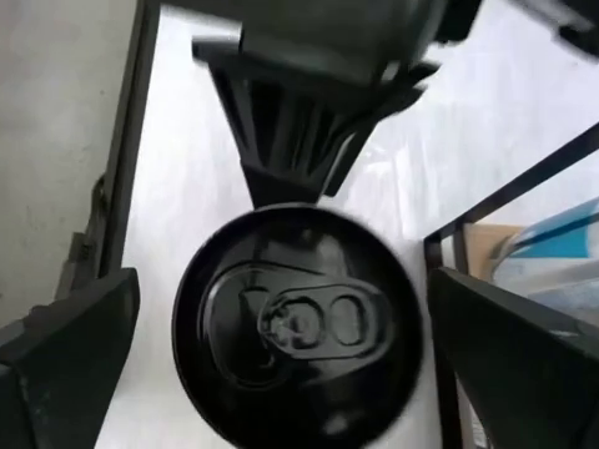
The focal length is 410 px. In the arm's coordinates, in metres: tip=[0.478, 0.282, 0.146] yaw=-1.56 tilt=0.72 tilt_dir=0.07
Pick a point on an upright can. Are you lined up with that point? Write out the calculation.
Upright can: pixel (300, 317)
Spot straight below the gripper: (285, 293)
Gap right in the picture ~ 0.003 m
Gap up in the picture ~ -0.009 m
Picture right, in the arm's axes = (cos(yaw), sin(yaw)) = (cos(-1.56), sin(-1.56)) = (0.011, -1.000)
Picture up, in the arm's axes = (-sin(yaw), cos(yaw)) = (1.000, 0.011)
Move = gap right * picture right + gap up * picture up = 0.003 * (0.011, -1.000) + (-0.009) * (1.000, 0.011) = (-0.009, -0.003) m
Goal = tip + move = (0.478, 0.282) + (-0.009, -0.003) = (0.469, 0.279) m
Distance to move = sqrt((-0.009)**2 + (-0.003)**2) = 0.009 m
Lined up (within 0.02 m)? 0.009 < 0.02, so yes
